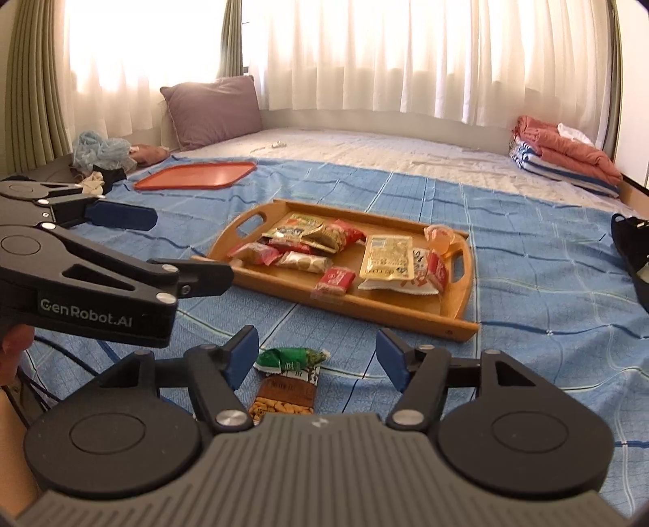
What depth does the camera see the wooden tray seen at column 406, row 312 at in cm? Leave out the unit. 31.1
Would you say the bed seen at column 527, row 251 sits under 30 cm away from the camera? nope
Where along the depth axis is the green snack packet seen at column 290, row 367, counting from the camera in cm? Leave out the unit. 24.6
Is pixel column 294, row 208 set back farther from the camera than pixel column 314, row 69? nope
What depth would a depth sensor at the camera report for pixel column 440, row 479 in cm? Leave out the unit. 3.8
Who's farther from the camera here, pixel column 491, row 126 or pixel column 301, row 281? pixel column 491, row 126
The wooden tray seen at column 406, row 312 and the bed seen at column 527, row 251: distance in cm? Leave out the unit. 33.3
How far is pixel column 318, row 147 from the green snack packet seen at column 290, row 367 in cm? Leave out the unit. 113.8
